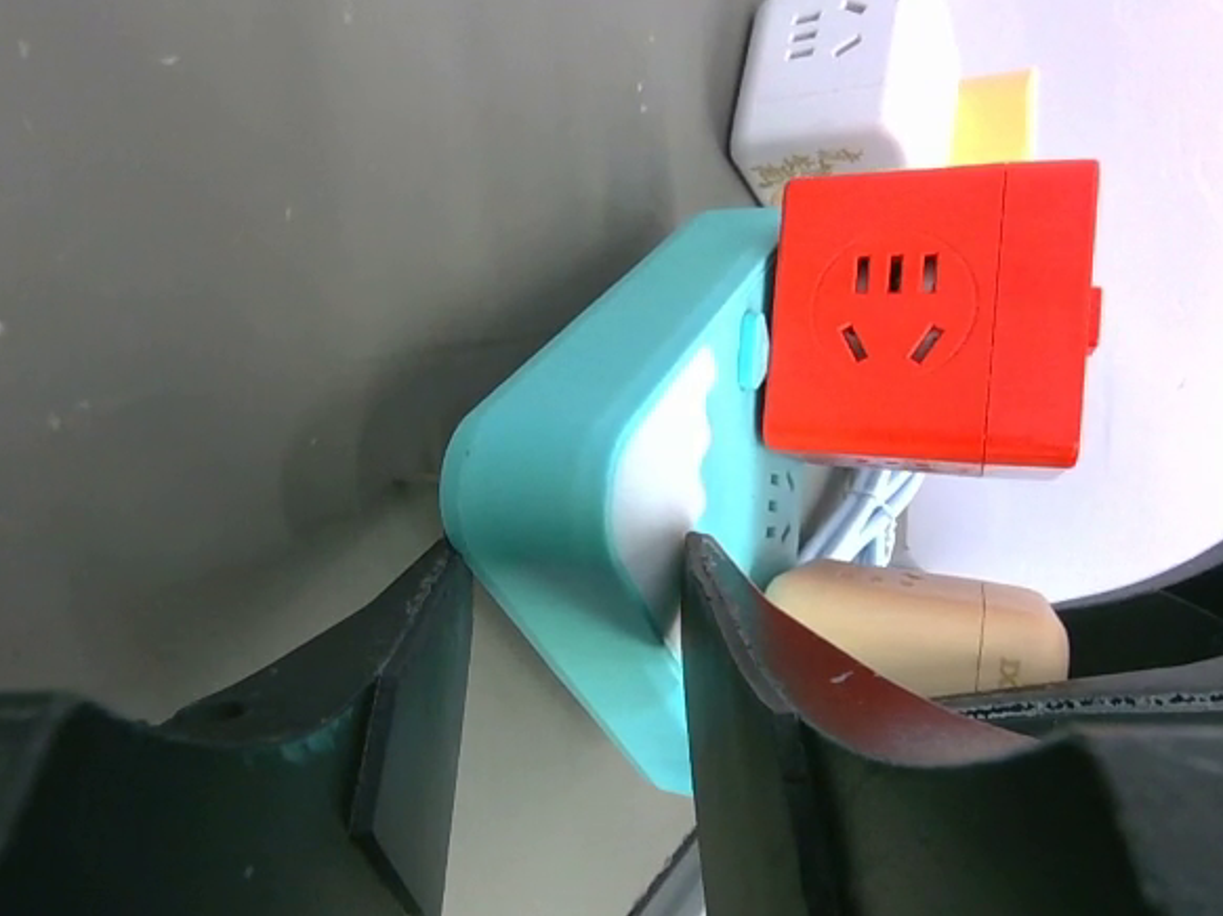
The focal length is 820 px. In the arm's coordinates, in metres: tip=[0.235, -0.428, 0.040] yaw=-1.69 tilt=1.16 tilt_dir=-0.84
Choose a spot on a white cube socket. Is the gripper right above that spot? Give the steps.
White cube socket: at (852, 76)
Going straight down, the gripper lands at: (438, 536)
Error right in the picture ~ 0.133 m
Error up in the picture ~ 0.119 m
Picture right, in the arm's axes = (cos(yaw), sin(yaw)) = (cos(-1.69), sin(-1.69)) = (-0.119, -0.993)
Picture up, in the arm's axes = (-sin(yaw), cos(yaw)) = (0.993, -0.119)
Move = error right * picture right + error up * picture up = 0.133 * (-0.119, -0.993) + 0.119 * (0.993, -0.119) = (0.102, -0.146) m
Target = tip + move = (0.235, -0.428) + (0.102, -0.146) = (0.337, -0.574) m
Length of the move = sqrt(0.102**2 + (-0.146)**2) = 0.178 m
Lined up (within 0.02 m)? 0.178 >= 0.02, so no
